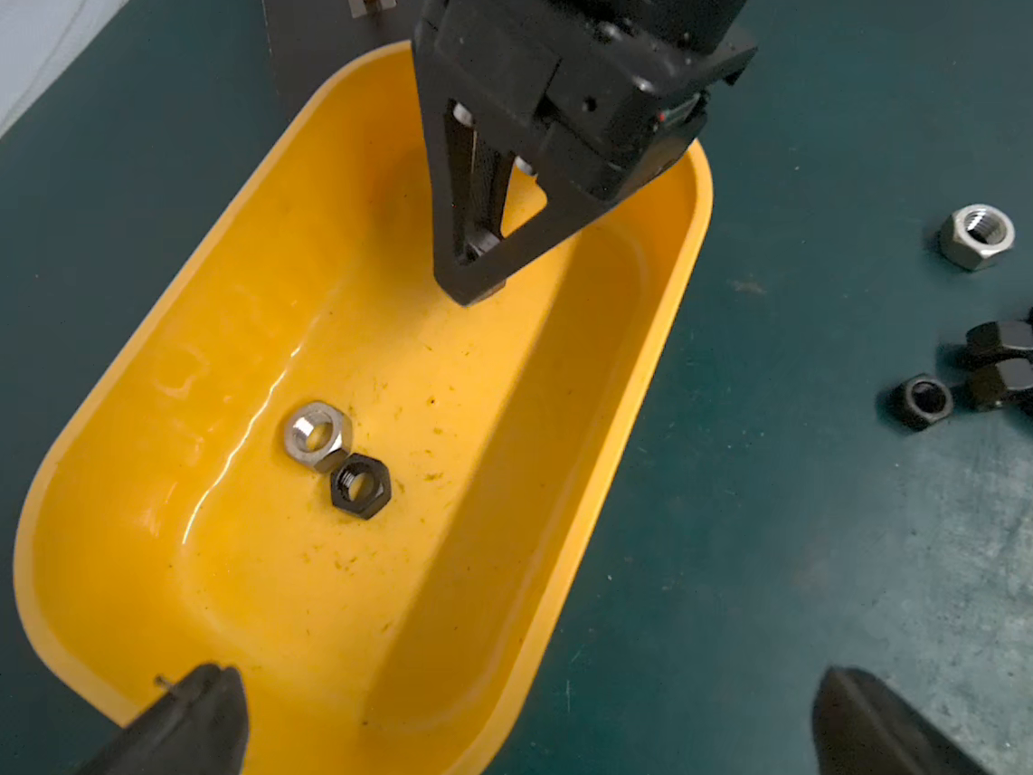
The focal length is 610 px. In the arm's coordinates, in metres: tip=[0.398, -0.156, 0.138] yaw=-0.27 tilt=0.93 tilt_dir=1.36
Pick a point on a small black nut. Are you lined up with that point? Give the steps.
Small black nut: at (1006, 381)
Where the gripper would land if it went straight down: (561, 692)
Offset right in the image ~ 0.166 m
Offset up in the image ~ 0.096 m
Image right, in the arm's axes = (cos(yaw), sin(yaw)) = (cos(-0.27), sin(-0.27)) = (0.964, -0.267)
Image up, in the arm's axes = (-sin(yaw), cos(yaw)) = (0.267, 0.964)
Move = offset right * image right + offset up * image up = 0.166 * (0.964, -0.267) + 0.096 * (0.267, 0.964) = (0.186, 0.048) m
Target = tip + move = (0.398, -0.156) + (0.186, 0.048) = (0.584, -0.108) m
Distance to move = sqrt(0.186**2 + 0.048**2) = 0.192 m
Lined up (within 0.02 m)? 0.192 >= 0.02, so no
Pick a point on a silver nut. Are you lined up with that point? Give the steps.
Silver nut: at (976, 234)
Where the gripper would land if it went straight down: (561, 692)
Offset right in the image ~ 0.187 m
Offset up in the image ~ 0.169 m
Image right, in the arm's axes = (cos(yaw), sin(yaw)) = (cos(-0.27), sin(-0.27)) = (0.964, -0.267)
Image up, in the arm's axes = (-sin(yaw), cos(yaw)) = (0.267, 0.964)
Move = offset right * image right + offset up * image up = 0.187 * (0.964, -0.267) + 0.169 * (0.267, 0.964) = (0.225, 0.113) m
Target = tip + move = (0.398, -0.156) + (0.225, 0.113) = (0.623, -0.043) m
Distance to move = sqrt(0.225**2 + 0.113**2) = 0.252 m
Lined up (within 0.02 m)? 0.252 >= 0.02, so no
